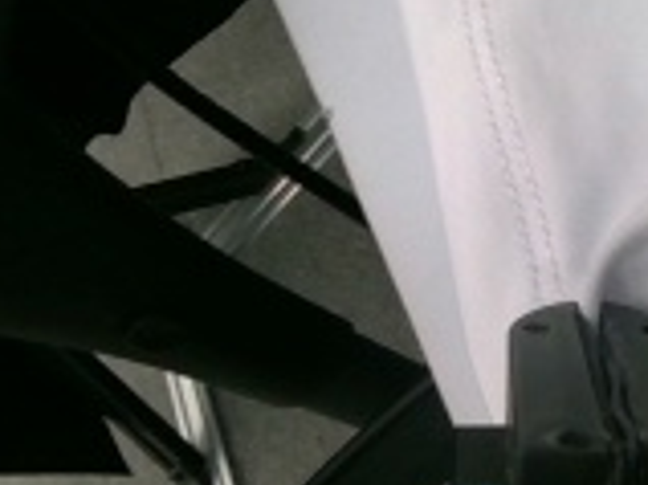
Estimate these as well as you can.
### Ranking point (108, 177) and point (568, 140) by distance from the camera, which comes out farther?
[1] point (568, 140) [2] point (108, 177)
2

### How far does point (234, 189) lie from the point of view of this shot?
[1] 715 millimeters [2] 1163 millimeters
2

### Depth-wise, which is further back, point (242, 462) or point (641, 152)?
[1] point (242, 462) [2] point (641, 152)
1

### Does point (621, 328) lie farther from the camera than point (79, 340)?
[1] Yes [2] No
2

